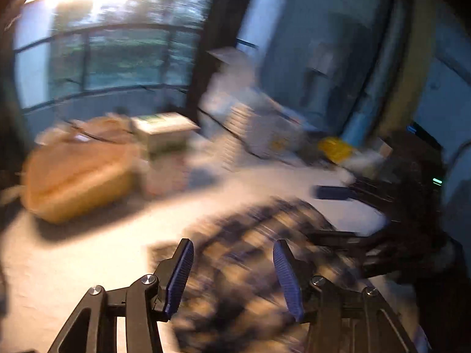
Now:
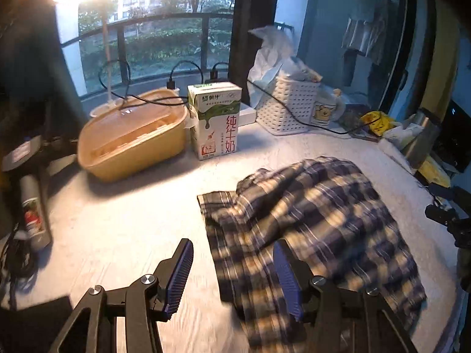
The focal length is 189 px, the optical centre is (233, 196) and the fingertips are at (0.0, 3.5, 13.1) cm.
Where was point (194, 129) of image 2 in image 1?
[144, 171]
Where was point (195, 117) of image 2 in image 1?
[145, 157]
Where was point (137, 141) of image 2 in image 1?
[83, 183]
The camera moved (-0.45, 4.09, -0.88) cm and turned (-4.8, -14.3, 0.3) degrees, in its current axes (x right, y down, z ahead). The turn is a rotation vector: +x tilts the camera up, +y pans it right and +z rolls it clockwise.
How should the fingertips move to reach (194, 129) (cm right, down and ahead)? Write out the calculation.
Match in image 1: (144, 171)
Lens distortion: small
Corrected for the turn = (144, 171) rotated by (4.8, 14.3, -0.3) degrees = (196, 158)
Shift in y = 158 − 129 = 29 px
Pixels from centre = 158 − 196 = -38 px
Depth = (focal length × move down − pixels from centre × move ahead) / shift = (189 × 4.09 − (-38) × (-0.88)) / 29 = (773.01 − 33.44) / 29 = 739.57 / 29 = 25.5 cm
Right of the camera ≈ -5.6 cm
Down from the camera ≈ -9.5 cm
Offset = (right, down, depth) − fingertips = (-5.6, -9.5, 25.5) − (0.0, 3.5, 13.1) = (-5.6, -13.0, 12.4) cm
If I closed now, would that point be between the fingertips? no
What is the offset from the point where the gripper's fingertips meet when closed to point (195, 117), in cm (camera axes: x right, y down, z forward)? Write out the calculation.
Match in image 1: (145, 157)
Lens distortion: too large to triangulate
Estimated depth ≈ 24.0 cm
Right of the camera ≈ -5.2 cm
Down from the camera ≈ -10.9 cm
Offset = (right, down, depth) − fingertips = (-5.2, -10.9, 24.0) − (0.0, 3.5, 13.1) = (-5.2, -14.4, 10.9) cm
If I closed now, would that point be between the fingertips? no
